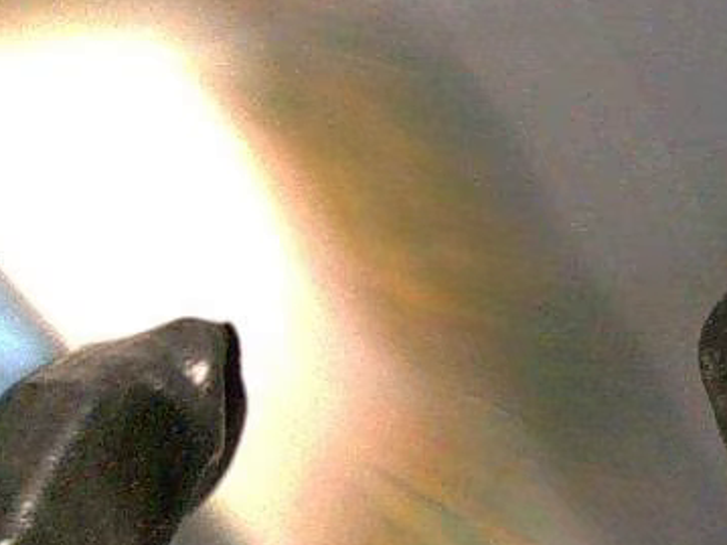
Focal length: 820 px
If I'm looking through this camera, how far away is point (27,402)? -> That's 7.2 centimeters.
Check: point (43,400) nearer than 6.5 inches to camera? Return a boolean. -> True
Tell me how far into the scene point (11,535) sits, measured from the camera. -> Point (11,535) sits about 6.0 centimeters away.
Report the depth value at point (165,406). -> About 7.9 centimeters from the camera.
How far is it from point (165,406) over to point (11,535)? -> Just about 2.1 centimeters.
